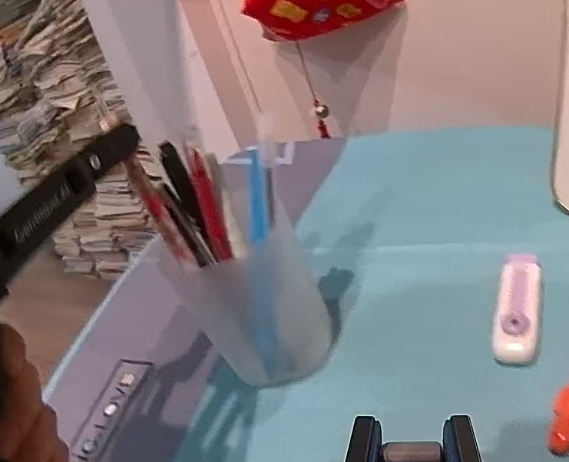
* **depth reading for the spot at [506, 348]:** 21.8 cm
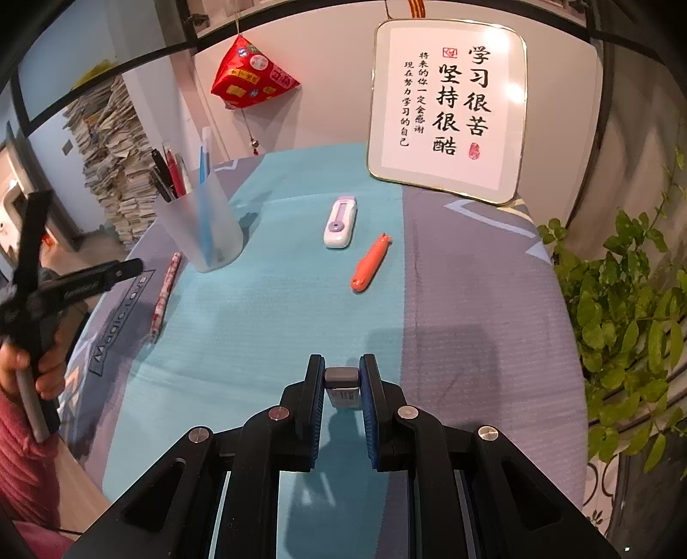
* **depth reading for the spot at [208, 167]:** 22.3 cm
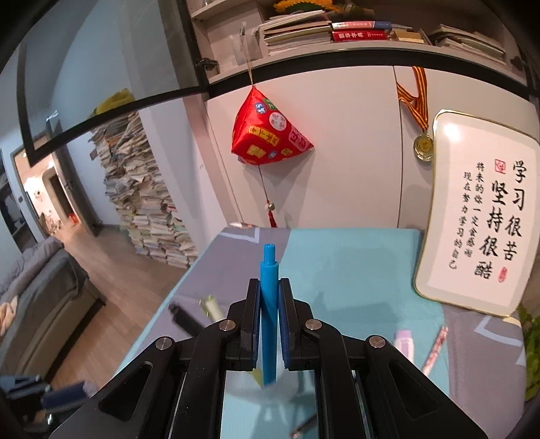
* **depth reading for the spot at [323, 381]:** 5.1 cm
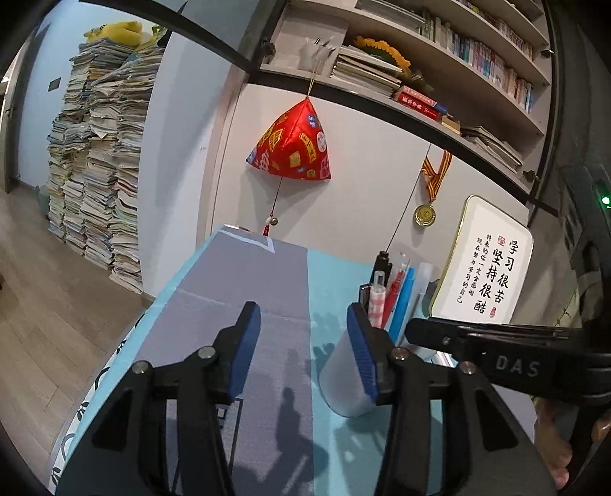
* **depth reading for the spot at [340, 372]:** 17.2 cm
